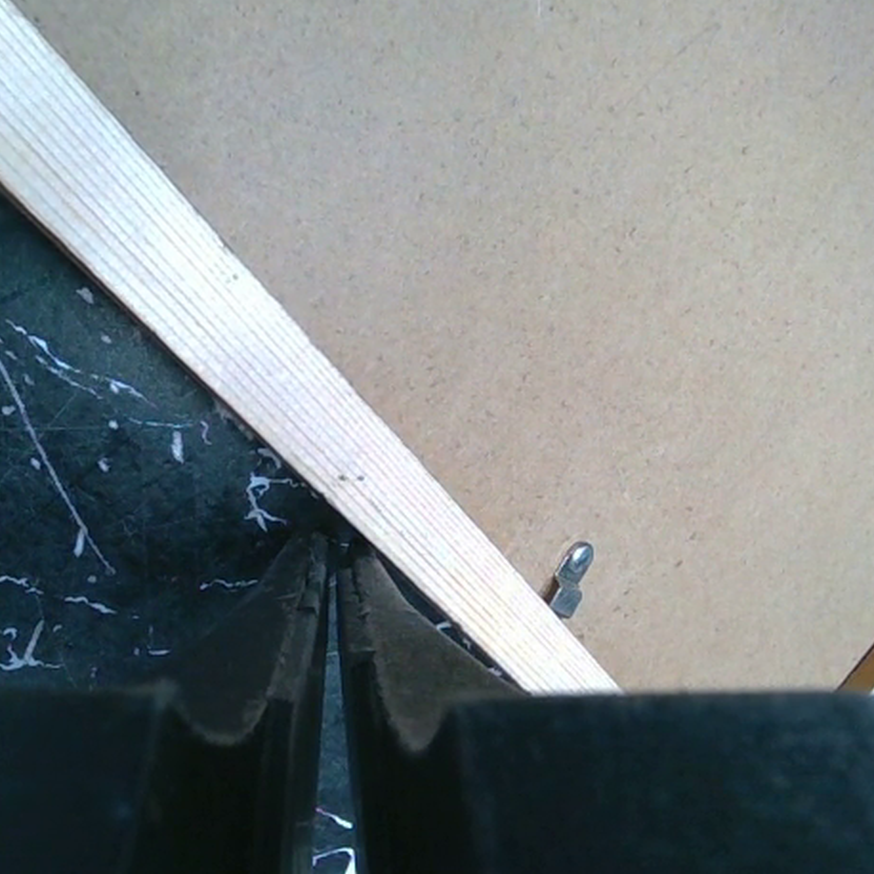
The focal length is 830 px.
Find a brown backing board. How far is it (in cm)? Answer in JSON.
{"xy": [703, 243], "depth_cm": 15.7}
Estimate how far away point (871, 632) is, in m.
0.241
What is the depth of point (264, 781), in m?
0.062
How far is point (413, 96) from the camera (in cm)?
12.1
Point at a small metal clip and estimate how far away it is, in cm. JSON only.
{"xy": [561, 596], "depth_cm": 17.3}
